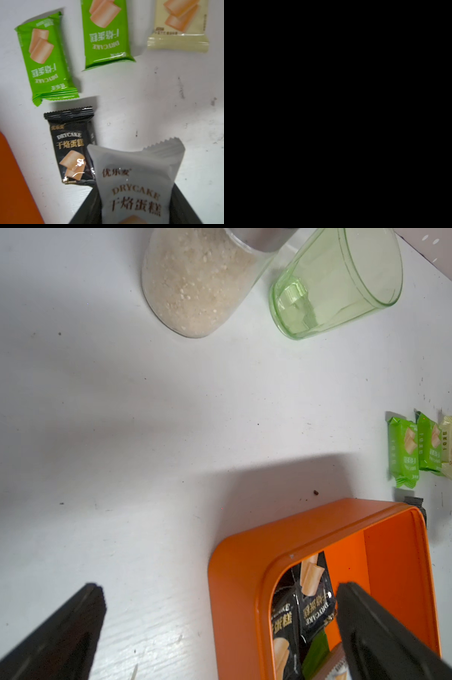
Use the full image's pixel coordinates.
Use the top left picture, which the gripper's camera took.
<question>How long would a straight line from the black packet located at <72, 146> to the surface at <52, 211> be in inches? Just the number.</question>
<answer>4</answer>
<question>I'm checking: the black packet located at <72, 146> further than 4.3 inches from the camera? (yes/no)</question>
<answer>yes</answer>
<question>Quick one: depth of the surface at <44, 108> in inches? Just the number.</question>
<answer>7</answer>
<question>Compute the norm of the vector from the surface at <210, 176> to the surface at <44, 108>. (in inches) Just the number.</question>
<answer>8</answer>
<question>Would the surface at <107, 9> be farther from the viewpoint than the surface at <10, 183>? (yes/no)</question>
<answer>no</answer>
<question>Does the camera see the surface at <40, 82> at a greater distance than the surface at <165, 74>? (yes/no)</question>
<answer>yes</answer>
